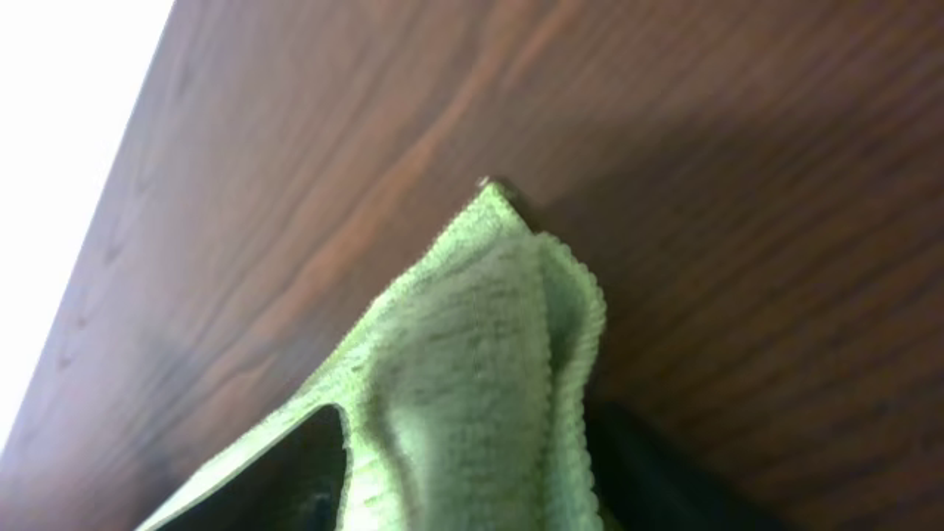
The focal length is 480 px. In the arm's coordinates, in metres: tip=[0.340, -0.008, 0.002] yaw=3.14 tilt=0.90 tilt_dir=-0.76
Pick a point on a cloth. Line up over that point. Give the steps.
Cloth: pixel (453, 375)
Going straight down, the gripper lands at: (466, 439)
Error right in the picture ≈ 0.005 m, after correcting for the viewing angle (in raw pixels, the point is left of the landing spot)
Error up in the picture ≈ 0.013 m
Picture right, in the arm's axes = (cos(yaw), sin(yaw)) = (cos(3.14), sin(3.14)) = (-1.000, 0.002)
Picture up, in the arm's axes = (-sin(yaw), cos(yaw)) = (-0.002, -1.000)
Move = error right × picture right + error up × picture up = 0.005 × (-1.000, 0.002) + 0.013 × (-0.002, -1.000) = (-0.005, -0.013) m
Goal = tip + move = (0.340, -0.008) + (-0.005, -0.013) = (0.335, -0.021) m
Distance to move = √((-0.005)² + (-0.013)²) = 0.014 m
Lined up before moving (within 0.02 m)? 0.014 < 0.02, so yes
